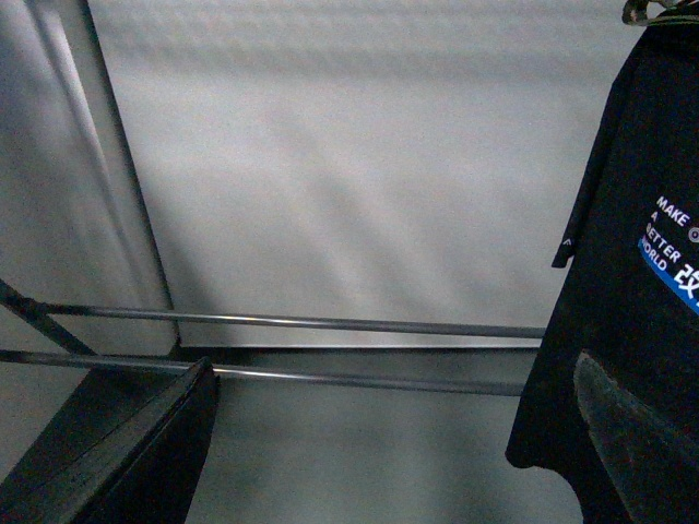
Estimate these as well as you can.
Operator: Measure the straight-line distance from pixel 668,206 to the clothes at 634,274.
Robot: 94 mm
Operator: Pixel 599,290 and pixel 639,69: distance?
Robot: 271 mm
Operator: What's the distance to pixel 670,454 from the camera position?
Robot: 73 mm
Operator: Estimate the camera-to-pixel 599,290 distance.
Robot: 577 mm
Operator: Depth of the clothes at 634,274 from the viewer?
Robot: 533 mm
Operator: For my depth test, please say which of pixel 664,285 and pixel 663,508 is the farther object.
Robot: pixel 664,285
